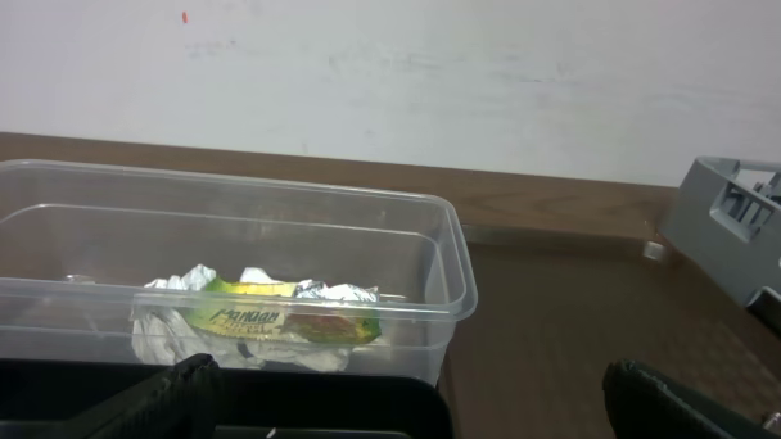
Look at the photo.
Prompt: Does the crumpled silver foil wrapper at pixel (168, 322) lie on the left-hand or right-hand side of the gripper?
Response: left

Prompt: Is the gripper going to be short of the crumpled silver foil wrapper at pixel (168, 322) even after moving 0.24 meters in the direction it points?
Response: no

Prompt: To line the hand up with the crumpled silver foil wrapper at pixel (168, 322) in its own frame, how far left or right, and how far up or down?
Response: left 0.128 meters, down 0.067 meters

